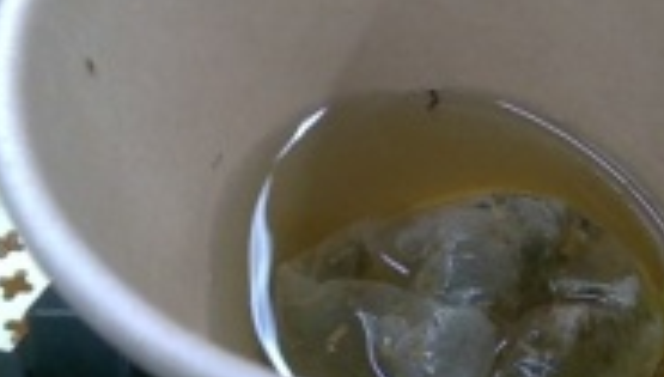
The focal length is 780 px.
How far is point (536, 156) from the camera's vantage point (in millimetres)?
134

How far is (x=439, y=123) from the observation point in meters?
0.14

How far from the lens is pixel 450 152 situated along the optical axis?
0.14m

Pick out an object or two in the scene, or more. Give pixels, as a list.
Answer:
- soaked tea bag (464, 303)

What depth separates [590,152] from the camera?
5.06 inches
